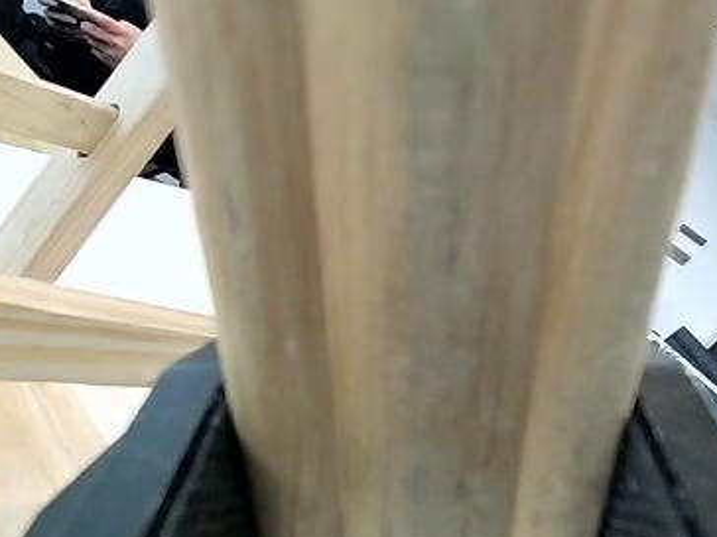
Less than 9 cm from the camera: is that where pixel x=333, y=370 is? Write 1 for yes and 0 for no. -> 1
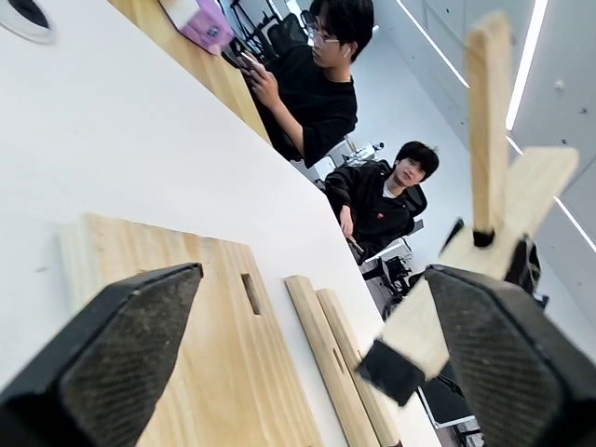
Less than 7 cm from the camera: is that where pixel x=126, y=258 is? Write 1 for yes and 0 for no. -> 0
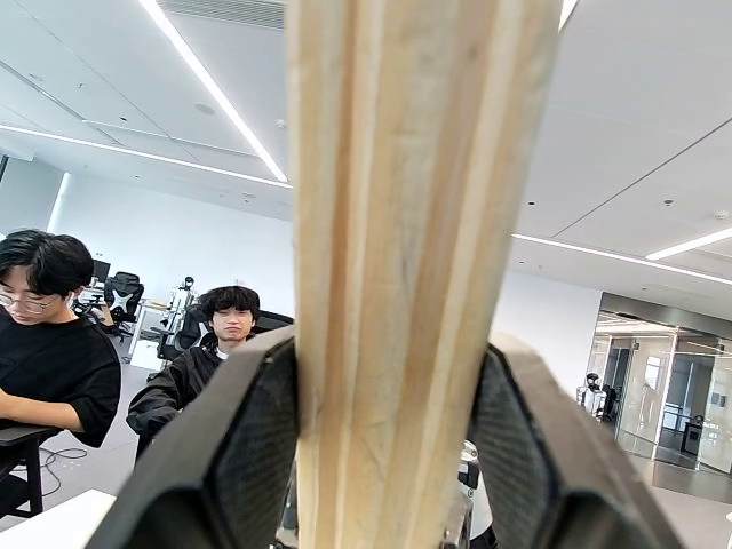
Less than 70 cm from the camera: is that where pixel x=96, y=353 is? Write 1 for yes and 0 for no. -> 0
